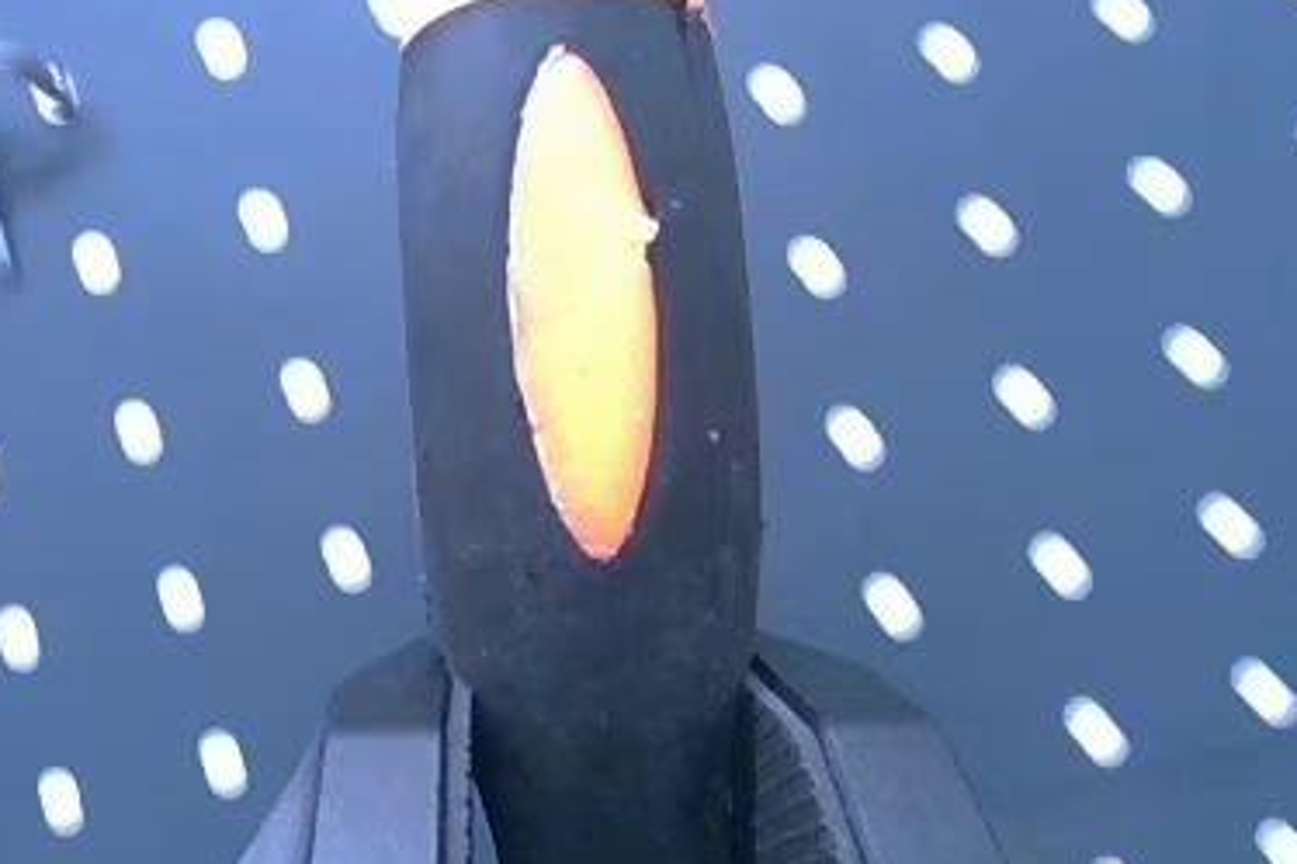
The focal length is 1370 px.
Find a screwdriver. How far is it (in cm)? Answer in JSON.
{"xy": [570, 223], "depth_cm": 8.5}
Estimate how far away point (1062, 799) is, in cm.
15.4
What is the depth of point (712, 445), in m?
0.086
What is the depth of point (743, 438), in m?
0.088
